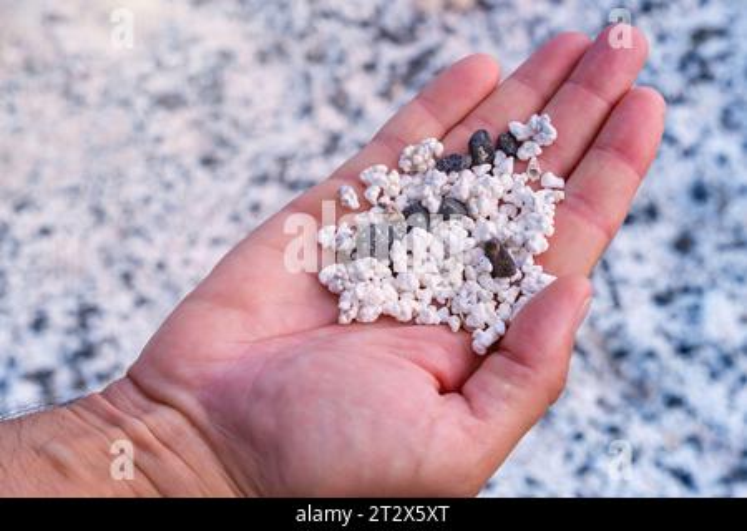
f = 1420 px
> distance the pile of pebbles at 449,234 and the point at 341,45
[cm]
12.7 cm.
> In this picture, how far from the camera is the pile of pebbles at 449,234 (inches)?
16.3 in.
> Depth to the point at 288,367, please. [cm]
36.4 cm.
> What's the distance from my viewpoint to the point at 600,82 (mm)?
432 mm.
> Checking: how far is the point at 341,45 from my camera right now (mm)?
515 mm.
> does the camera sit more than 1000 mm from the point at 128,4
No.
